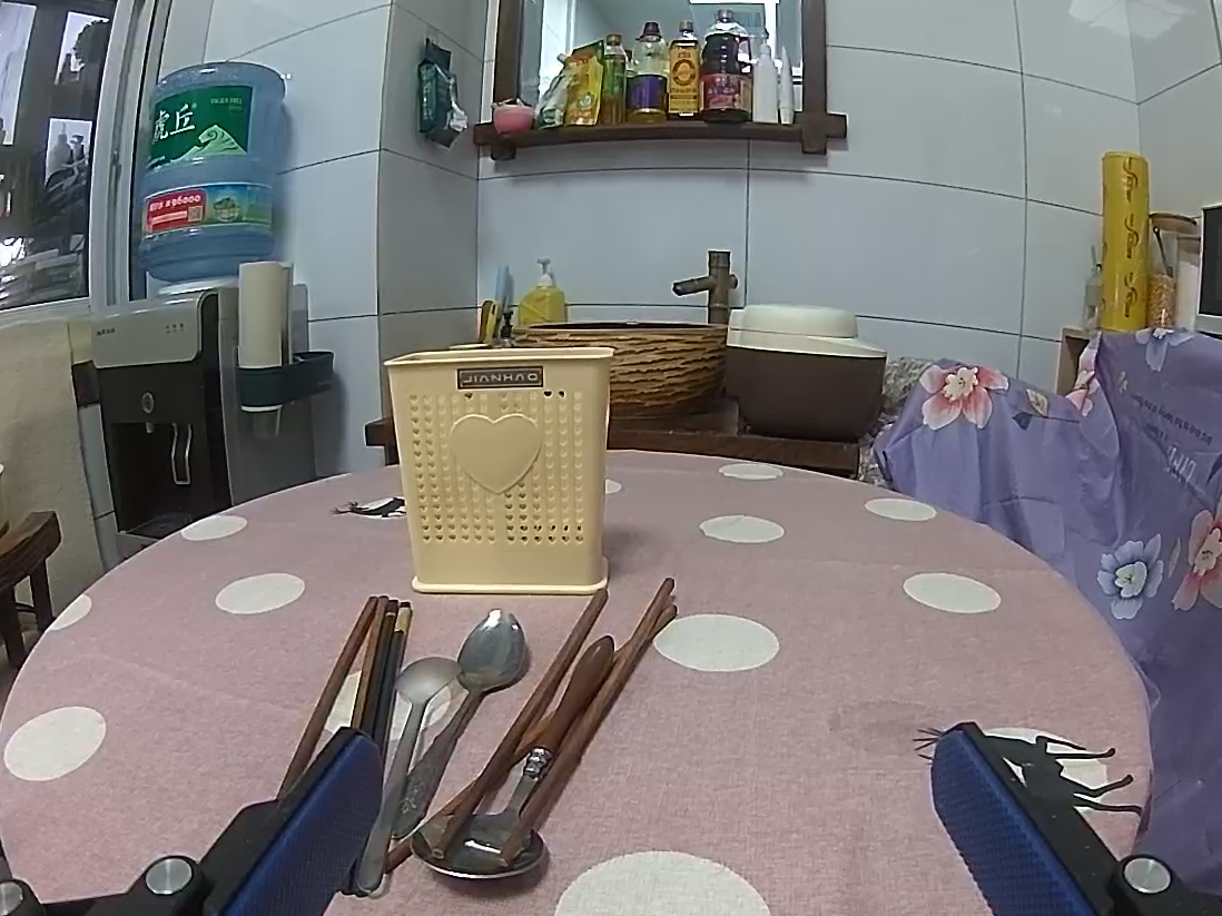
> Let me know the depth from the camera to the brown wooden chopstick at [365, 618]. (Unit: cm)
39.4 cm
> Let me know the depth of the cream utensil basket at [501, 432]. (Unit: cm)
41.1 cm
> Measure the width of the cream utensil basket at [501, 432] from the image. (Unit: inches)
5.2 in
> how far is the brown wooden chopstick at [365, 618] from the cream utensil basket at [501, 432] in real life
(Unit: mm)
143 mm
